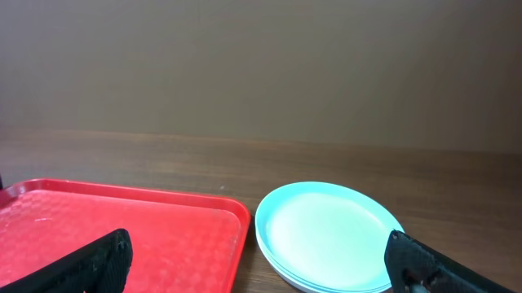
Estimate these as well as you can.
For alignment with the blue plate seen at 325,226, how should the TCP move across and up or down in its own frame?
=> To center the blue plate seen at 325,226 on the tool axis, the gripper moves 88 millimetres right and 177 millimetres down.
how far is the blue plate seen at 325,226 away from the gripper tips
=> Measured from the fingertips, the blue plate seen at 325,226 is 287 millimetres away.
